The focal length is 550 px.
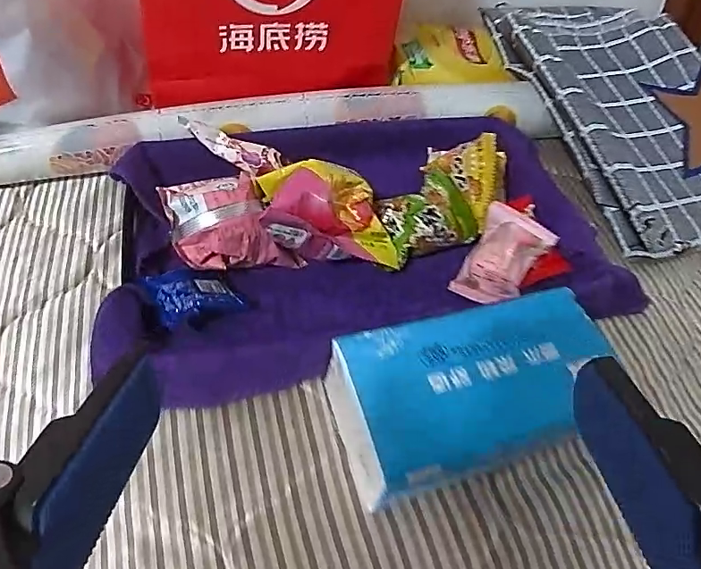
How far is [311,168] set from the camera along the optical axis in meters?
0.35

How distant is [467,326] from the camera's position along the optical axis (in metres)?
0.30

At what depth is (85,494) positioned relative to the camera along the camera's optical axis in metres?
0.08

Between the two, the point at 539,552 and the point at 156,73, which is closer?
the point at 539,552

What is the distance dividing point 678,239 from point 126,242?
0.43 m

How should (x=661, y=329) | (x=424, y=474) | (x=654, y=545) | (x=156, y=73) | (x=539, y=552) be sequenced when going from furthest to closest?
(x=156, y=73)
(x=661, y=329)
(x=539, y=552)
(x=424, y=474)
(x=654, y=545)

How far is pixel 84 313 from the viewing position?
0.35 metres

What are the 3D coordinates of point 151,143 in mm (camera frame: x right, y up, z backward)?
(-162, 111, -414)

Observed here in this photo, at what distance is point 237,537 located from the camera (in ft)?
0.89

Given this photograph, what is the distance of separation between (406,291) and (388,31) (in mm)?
240

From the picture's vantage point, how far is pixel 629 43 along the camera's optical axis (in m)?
0.54

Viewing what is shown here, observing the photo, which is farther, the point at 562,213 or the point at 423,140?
the point at 423,140

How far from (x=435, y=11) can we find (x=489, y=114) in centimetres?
18.1

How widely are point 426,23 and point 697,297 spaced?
419 millimetres

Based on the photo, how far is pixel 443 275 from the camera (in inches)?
15.65

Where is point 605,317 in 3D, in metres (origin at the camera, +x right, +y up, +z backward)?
(0.193, -0.030, -0.386)

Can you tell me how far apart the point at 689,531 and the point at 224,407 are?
0.29 metres

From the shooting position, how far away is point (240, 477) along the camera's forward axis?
0.969ft

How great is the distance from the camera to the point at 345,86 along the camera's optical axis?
489 mm

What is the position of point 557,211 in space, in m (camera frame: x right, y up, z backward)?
(0.163, 0.055, -0.409)

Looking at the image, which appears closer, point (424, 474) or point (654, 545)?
point (654, 545)

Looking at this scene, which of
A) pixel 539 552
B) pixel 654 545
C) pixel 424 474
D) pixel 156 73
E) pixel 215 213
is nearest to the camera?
pixel 654 545

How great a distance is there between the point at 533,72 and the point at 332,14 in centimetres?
22.1
